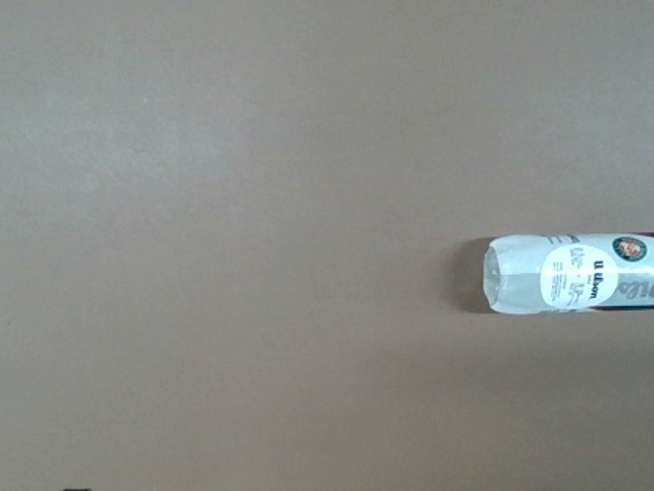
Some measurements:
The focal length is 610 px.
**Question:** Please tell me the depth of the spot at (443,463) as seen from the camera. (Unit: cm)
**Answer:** 63.4cm.

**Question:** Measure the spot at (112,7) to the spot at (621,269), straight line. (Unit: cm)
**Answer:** The distance is about 53.5cm.

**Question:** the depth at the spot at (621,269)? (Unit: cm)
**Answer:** The spot at (621,269) sits about 54.6cm away.

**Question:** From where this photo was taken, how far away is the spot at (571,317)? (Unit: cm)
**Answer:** 62.4cm or so.

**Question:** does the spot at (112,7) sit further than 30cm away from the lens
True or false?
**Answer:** true

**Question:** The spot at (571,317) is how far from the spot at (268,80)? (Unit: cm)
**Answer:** Best guess: 38.6cm.

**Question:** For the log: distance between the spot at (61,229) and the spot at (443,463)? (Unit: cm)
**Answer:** 46.6cm or so.

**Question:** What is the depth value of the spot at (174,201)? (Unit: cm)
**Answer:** Its depth is about 61.3cm.

